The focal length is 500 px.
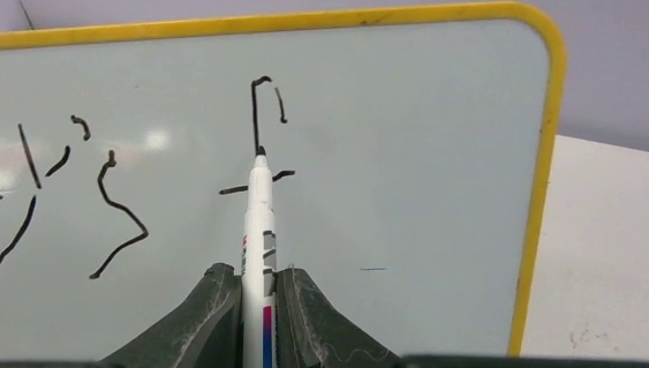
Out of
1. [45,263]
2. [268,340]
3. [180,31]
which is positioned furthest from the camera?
[45,263]

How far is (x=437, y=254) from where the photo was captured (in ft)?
0.709

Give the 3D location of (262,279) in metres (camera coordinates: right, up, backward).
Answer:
(-0.016, -0.025, -0.127)

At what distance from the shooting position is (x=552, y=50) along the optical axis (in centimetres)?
19.2

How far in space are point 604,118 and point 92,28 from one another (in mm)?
526

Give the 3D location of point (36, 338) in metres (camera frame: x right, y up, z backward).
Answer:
(-0.135, -0.072, -0.216)

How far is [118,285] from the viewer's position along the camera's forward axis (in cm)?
21.3

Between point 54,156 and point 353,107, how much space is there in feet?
0.394

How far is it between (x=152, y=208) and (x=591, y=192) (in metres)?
0.428

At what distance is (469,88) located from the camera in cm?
19.7

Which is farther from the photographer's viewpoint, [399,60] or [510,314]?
[510,314]

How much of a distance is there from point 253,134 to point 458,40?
0.083 meters

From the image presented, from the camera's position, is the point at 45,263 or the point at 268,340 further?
the point at 45,263

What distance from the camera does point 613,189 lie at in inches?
19.43

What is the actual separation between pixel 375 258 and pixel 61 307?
0.143m

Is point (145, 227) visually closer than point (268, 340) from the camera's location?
No

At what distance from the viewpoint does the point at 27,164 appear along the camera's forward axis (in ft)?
0.624

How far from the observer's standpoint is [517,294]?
0.220 m

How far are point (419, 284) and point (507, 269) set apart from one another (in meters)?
0.037

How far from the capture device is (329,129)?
20.0 centimetres

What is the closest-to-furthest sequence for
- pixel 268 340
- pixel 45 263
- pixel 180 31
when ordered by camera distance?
pixel 268 340 → pixel 180 31 → pixel 45 263

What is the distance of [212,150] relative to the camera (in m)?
0.197

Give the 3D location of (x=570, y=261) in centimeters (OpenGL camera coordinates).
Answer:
(20.2, -6.5, -43.4)
